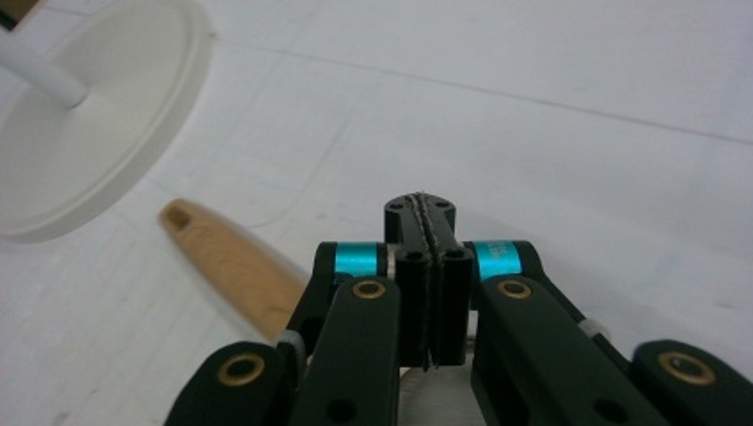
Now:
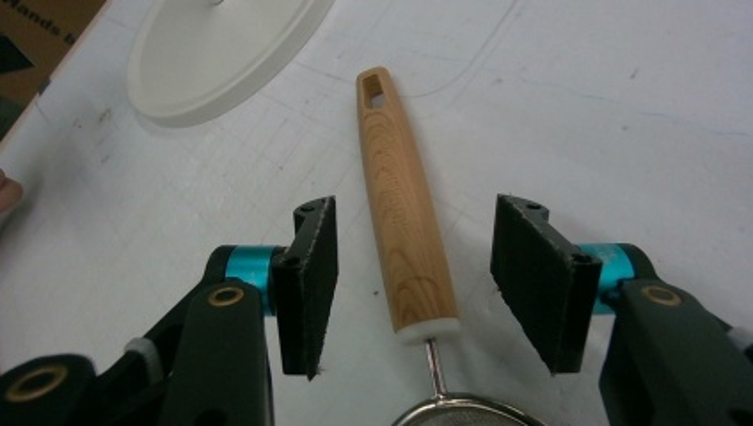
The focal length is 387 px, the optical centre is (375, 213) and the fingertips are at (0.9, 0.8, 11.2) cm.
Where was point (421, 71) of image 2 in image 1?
[258, 199]
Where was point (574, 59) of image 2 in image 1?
[384, 199]
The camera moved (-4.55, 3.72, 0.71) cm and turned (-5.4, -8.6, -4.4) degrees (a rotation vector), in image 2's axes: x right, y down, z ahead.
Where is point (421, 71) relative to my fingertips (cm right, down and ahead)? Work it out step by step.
In image 1: (258, 199)
Lens distortion: small
Without the rotation = (258, 199) rotated by (5.4, 8.6, 4.4) degrees = (321, 157)
Parallax in x = 321 − 421 = -100 px
Pixels from centre = 321 − 375 = -54 px
Depth = (focal length × move right − pixels from centre × move ahead) ÷ parallax = (387 × (-4.55) − (-54) × 0.71) ÷ (-100) = (-1760.85 − (-38.34)) ÷ (-100) = -1722.51 ÷ (-100) = 17.2 cm
Right of the camera = (x − centre x) × depth ÷ focal length = (421 − 375) × 17.2 ÷ 387 = 2.0 cm
Down from the camera = (y − centre y) × depth ÷ focal length = (71 − 213) × 17.2 ÷ 387 = -6.3 cm
From the fingertips = (right, down, depth) − fingertips = (2.0, -6.3, 17.2) − (0.9, 0.8, 11.2) = (1.1, -7.1, 6.0) cm
Between the fingers? no
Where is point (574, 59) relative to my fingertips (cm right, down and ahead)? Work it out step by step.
In image 1: (384, 199)
Lens distortion: small
Without the rotation = (384, 199) rotated by (5.4, 8.6, 4.4) degrees = (446, 165)
Parallax in x = 446 − 574 = -128 px
Pixels from centre = 446 − 375 = 71 px
Depth = (focal length × move right − pixels from centre × move ahead) ÷ parallax = (387 × (-4.55) − 71 × 0.71) ÷ (-128) = (-1760.85 − 50.41) ÷ (-128) = -1811.26 ÷ (-128) = 14.2 cm
Right of the camera = (x − centre x) × depth ÷ focal length = (574 − 375) × 14.2 ÷ 387 = 7.3 cm
Down from the camera = (y − centre y) × depth ÷ focal length = (59 − 213) × 14.2 ÷ 387 = -5.7 cm
From the fingertips = (right, down, depth) − fingertips = (7.3, -5.7, 14.2) − (0.9, 0.8, 11.2) = (6.4, -6.5, 3.0) cm
Between the fingers? no
